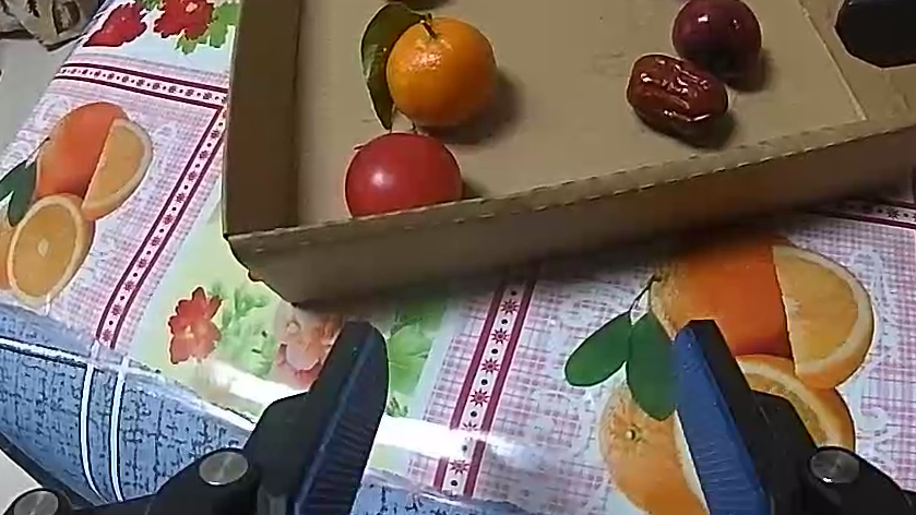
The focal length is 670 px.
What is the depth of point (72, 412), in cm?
17.3
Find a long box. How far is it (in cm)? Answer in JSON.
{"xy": [563, 215], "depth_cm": 16.2}
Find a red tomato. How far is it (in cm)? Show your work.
Position in the image: (401, 171)
Edges: (344, 181), (456, 162)
Apparent size = √((456 - 344)² + (181 - 162)²) = 114 px
True size ≈ 3.1 cm
Distance from the camera = focal length · true size / apparent size = 670 · 3.1 / 114 = 18.2 cm
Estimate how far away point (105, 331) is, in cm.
18.4
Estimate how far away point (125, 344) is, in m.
0.182
